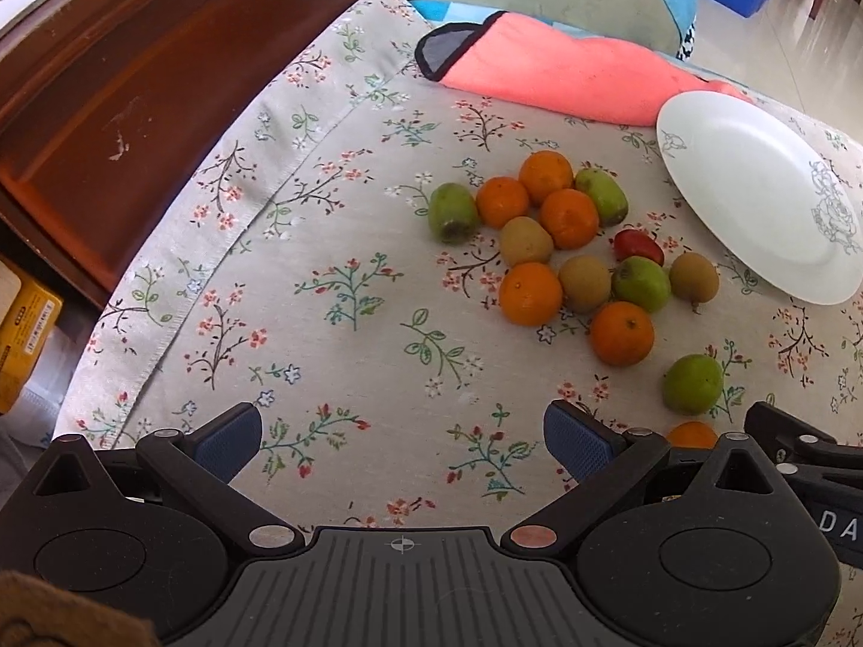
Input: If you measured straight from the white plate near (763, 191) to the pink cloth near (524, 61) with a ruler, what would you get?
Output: about 20.9 cm
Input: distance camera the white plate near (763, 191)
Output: about 24.8 cm
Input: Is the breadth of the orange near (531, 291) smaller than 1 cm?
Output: no
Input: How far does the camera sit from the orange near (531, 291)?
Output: about 20.5 cm
